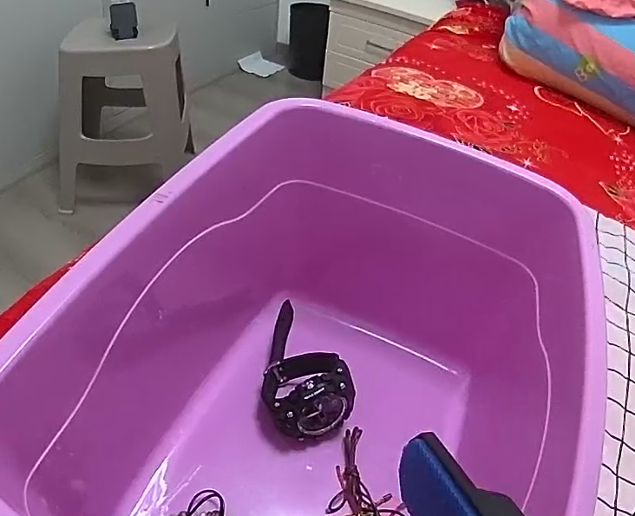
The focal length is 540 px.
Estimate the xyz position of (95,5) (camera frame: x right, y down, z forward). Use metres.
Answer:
(-0.630, -0.783, 1.384)

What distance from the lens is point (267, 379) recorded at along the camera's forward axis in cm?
39.5

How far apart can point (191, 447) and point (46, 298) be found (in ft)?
0.631

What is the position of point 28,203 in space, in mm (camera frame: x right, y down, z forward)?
(-817, -167, 1355)

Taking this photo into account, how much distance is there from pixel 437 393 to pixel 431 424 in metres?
0.033

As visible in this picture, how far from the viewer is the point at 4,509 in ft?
0.464

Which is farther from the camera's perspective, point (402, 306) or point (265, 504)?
point (402, 306)

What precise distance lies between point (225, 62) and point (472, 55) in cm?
124.3

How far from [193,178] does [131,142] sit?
111.1 centimetres

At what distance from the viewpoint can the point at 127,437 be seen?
30.4cm

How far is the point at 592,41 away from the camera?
977 millimetres

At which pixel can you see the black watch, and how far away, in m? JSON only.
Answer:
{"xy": [307, 397], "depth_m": 0.365}

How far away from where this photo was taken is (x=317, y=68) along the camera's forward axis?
2136 mm

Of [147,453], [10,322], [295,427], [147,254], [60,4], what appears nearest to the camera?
[147,254]

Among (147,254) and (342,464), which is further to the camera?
(342,464)

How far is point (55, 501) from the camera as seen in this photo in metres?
0.232

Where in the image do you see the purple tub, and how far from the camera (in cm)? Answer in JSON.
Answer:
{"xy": [108, 263], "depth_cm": 23.9}

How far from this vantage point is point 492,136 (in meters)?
0.856

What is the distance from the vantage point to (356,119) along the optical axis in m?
0.388
